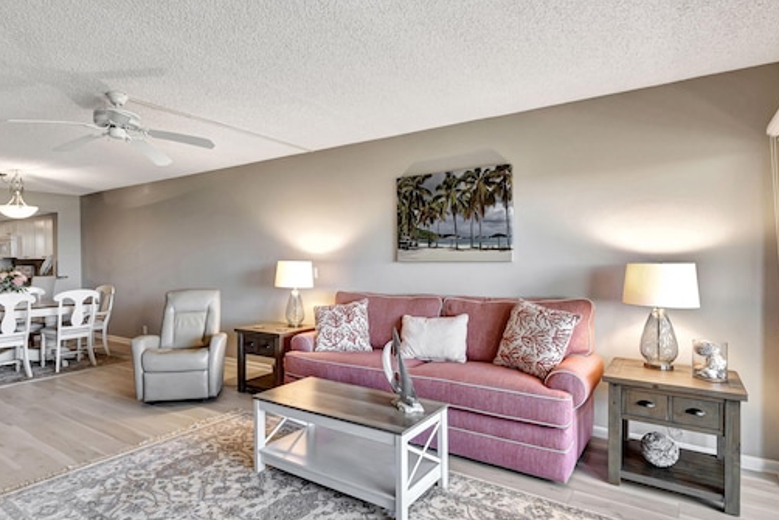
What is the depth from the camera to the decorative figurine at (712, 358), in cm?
253.9
